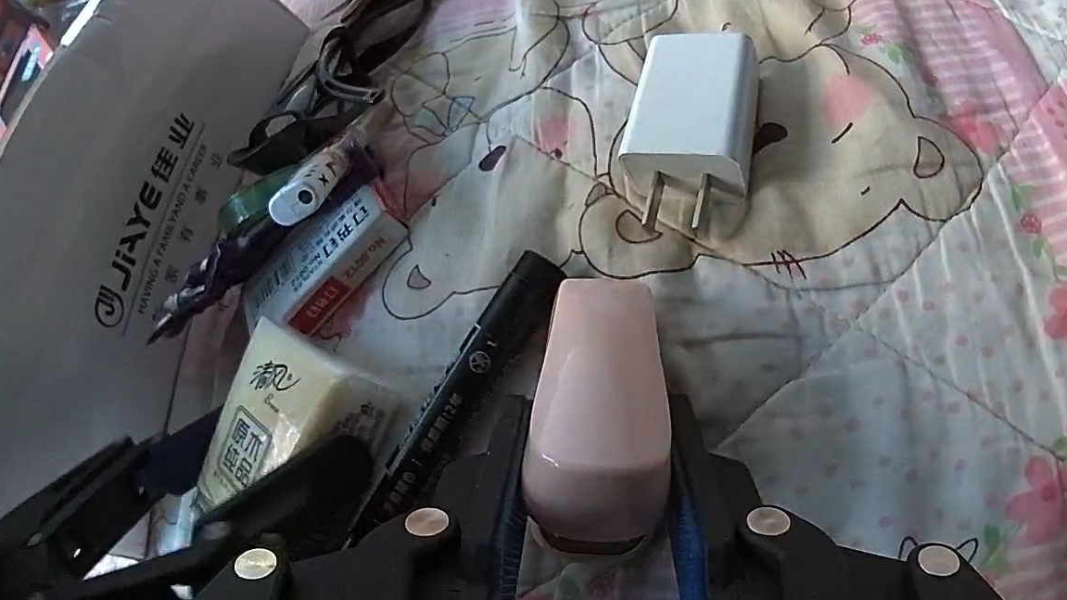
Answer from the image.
1. Of the black marker at column 468, row 384 and the white charger at column 695, row 124, how many sit further left in the photo than the white charger at column 695, row 124: one or none?
One
2. If the robot shifts sideways to the camera's right, does it go away from or toward the white box at column 115, row 171?
Away from
3. A vertical line sweeps across the photo from right to left. Which does it reach last, the black marker at column 468, row 384 or the white charger at column 695, row 124?
The black marker
4. If this photo were rotated 180 degrees, which would then sit nearer the top edge, the black marker at column 468, row 384 or the white charger at column 695, row 124?
The black marker
5. To slide the white box at column 115, row 171 to the horizontal centre of the photo, which way should it move, left or right?
Right
6. If the screen darkens row by row starting at the bottom, which of the white charger at column 695, row 124 or the pink stapler at column 598, row 402 goes dark first?
The pink stapler
